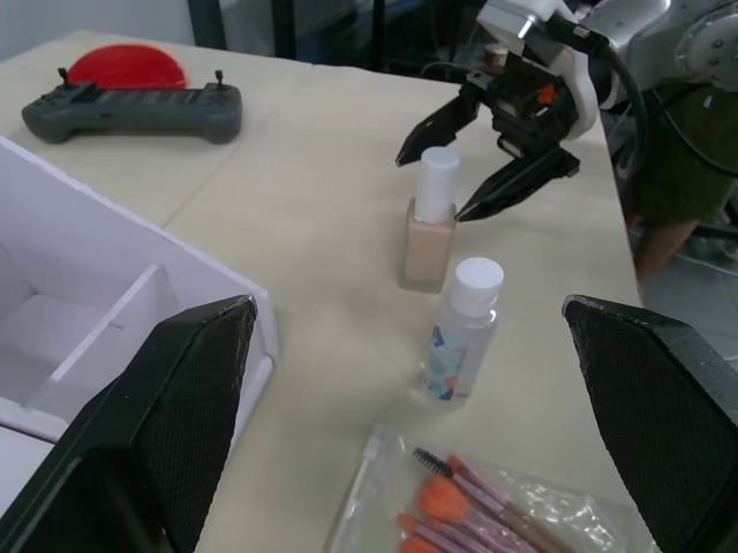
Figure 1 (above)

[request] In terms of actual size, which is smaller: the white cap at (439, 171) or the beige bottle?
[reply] the white cap
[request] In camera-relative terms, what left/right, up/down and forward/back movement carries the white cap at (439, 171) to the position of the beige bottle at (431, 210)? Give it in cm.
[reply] left: 0.2 cm / down: 2.1 cm / forward: 2.0 cm
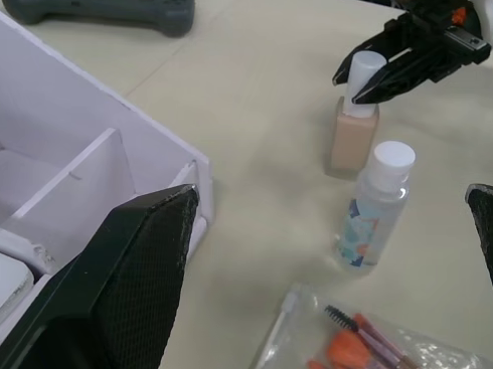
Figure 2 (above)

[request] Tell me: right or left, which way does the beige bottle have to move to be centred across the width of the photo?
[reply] left
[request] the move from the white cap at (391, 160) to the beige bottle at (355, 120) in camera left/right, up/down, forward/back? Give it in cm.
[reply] left: 0.7 cm / up: 3.3 cm / forward: 8.8 cm
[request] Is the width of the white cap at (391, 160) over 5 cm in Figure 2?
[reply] no
